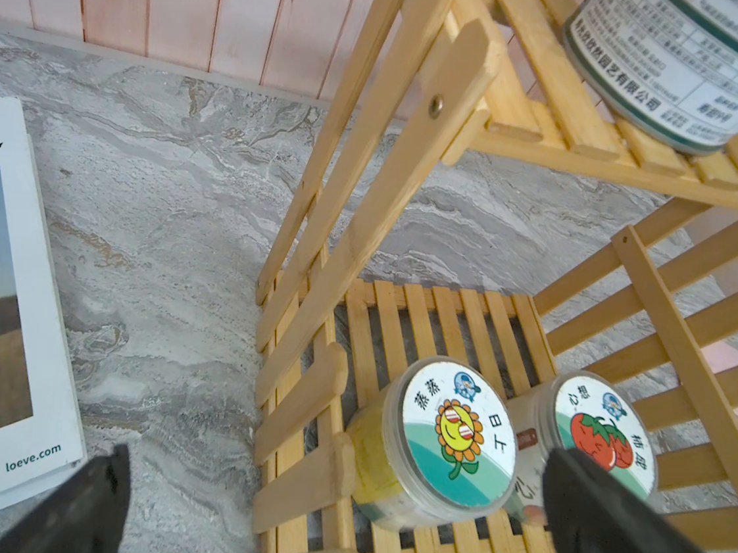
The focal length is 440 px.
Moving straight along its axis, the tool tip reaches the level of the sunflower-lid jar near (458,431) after 11.3 cm.
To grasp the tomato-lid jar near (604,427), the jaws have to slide right.
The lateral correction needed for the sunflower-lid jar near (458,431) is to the right.
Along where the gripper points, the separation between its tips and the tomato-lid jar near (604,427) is 13.6 cm.
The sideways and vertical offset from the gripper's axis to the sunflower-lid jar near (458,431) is 7.0 cm right and 13.1 cm down.
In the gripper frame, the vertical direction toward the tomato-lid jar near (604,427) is down.
